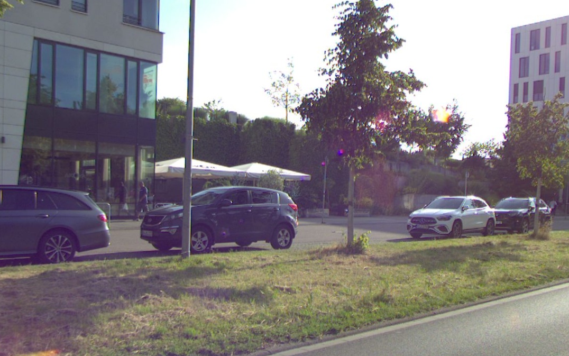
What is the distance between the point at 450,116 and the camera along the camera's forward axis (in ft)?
165

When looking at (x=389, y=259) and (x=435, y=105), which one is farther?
(x=435, y=105)

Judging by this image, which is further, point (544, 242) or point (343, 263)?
point (544, 242)

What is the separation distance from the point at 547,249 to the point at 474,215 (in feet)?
17.7

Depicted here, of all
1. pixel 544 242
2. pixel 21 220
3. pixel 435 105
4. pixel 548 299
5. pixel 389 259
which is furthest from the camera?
pixel 435 105

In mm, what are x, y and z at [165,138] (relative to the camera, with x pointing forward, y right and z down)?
(37120, -8508, -2677)

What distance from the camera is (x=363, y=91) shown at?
1108 centimetres

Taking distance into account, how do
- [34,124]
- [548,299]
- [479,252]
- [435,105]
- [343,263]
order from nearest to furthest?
[548,299], [343,263], [479,252], [34,124], [435,105]

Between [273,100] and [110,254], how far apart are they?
107 feet

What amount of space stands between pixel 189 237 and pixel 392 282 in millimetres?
4075

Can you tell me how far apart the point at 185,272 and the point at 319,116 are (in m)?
4.99

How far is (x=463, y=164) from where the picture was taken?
57.5 metres

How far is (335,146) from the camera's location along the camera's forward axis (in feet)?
38.8

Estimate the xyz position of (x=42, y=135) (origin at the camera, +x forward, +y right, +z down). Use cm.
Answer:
(2042, -961, -162)

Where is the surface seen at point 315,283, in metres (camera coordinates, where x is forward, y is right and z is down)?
(8.40, 0.50, 1.64)

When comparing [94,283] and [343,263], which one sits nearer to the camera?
[94,283]

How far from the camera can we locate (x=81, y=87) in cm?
2169

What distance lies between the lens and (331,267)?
33.1 ft

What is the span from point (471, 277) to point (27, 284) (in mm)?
7411

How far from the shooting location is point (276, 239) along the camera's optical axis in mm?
13615

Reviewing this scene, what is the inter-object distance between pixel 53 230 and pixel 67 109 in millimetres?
12790

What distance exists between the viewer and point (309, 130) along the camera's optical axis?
12.5 metres

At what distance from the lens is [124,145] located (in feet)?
76.4
